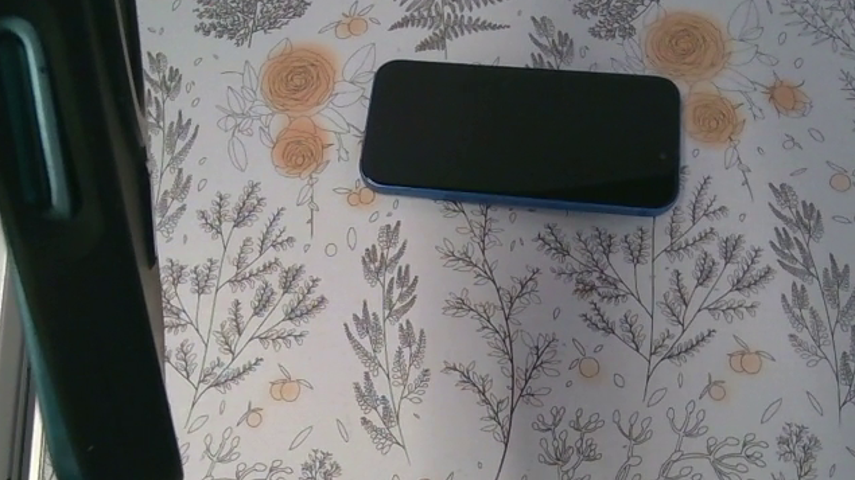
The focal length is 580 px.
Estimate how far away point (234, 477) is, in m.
0.254
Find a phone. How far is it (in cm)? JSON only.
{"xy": [486, 133], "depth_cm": 27.4}
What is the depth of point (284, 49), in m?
0.303
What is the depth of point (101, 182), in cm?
6.2
